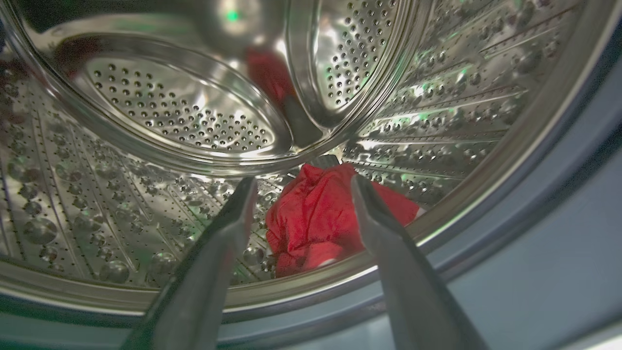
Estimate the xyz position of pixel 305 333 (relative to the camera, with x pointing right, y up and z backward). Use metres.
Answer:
(-0.002, -0.125, -0.180)

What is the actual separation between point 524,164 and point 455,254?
0.08 metres

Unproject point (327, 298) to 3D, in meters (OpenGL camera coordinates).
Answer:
(0.016, -0.108, -0.199)

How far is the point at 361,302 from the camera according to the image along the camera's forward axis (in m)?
0.19

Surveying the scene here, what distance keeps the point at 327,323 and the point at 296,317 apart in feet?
0.08

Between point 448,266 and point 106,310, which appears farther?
point 448,266

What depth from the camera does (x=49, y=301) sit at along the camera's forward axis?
12.1 cm

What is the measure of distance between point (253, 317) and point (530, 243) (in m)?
0.20

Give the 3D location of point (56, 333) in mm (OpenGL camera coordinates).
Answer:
(-131, -86, -116)

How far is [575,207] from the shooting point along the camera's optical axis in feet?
0.40

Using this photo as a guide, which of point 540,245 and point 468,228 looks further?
point 468,228

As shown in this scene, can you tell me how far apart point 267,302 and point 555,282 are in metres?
0.19

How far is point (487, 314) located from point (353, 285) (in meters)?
0.10

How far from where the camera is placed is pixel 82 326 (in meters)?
0.13

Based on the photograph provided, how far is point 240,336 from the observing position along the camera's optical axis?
0.580 ft

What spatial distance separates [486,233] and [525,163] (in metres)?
0.06

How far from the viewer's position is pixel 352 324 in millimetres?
181

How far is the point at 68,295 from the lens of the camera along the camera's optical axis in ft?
0.43

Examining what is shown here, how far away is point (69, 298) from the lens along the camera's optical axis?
0.425 ft

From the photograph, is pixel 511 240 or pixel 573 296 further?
pixel 511 240

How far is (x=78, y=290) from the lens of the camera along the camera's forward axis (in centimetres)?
13.6
